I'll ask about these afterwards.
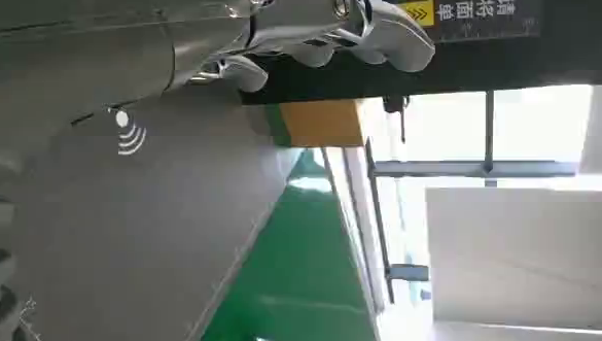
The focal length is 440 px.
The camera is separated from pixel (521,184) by 317cm.
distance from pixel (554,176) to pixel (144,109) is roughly 333cm
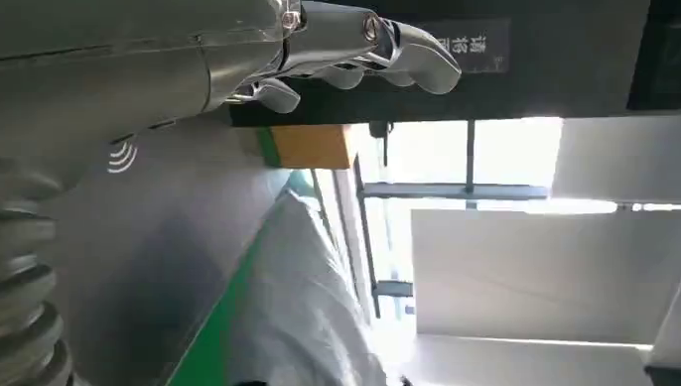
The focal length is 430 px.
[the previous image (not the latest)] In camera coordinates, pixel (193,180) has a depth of 44cm.
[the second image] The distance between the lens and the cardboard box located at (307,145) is 68cm.
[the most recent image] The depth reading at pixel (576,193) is 311cm.
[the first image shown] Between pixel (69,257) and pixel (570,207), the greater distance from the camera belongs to pixel (570,207).
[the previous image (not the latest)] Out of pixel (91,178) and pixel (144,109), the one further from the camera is pixel (144,109).
